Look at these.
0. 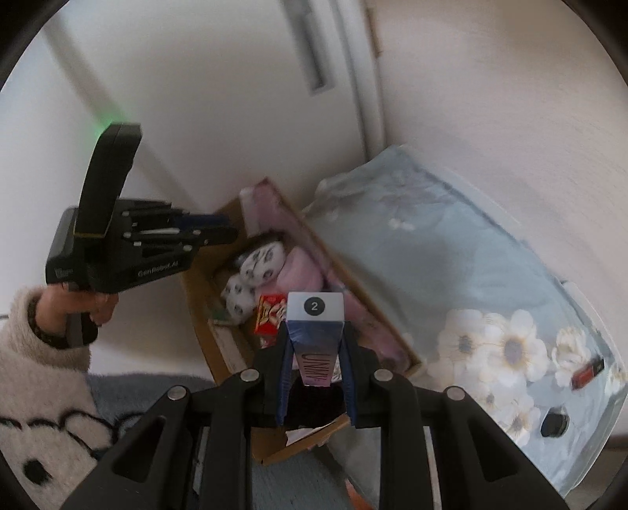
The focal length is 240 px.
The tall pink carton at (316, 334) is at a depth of 3.9 inches.
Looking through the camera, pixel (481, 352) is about 9.0 inches away.
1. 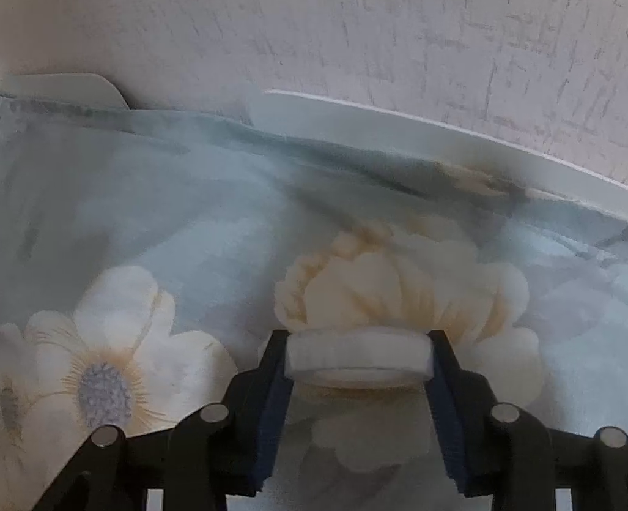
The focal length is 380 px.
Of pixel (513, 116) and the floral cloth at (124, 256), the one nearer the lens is pixel (513, 116).
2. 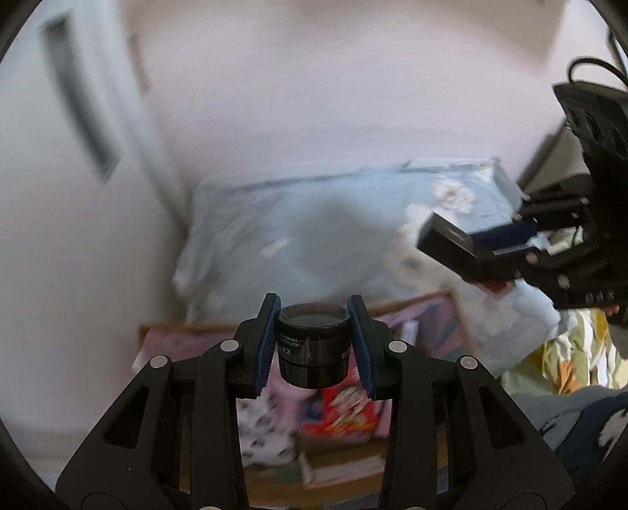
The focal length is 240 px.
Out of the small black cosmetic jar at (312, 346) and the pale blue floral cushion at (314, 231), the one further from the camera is the pale blue floral cushion.
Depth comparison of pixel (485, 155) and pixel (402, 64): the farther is pixel (485, 155).
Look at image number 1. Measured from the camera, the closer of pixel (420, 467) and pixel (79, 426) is pixel (420, 467).
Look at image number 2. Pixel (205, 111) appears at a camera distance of 10.0 inches.
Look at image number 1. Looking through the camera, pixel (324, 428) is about 5.1 inches away.
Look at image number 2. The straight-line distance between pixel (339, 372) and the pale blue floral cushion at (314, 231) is 9.6 inches.
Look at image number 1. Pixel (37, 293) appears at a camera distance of 7.1 inches.
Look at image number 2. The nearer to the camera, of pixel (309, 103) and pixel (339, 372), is pixel (339, 372).
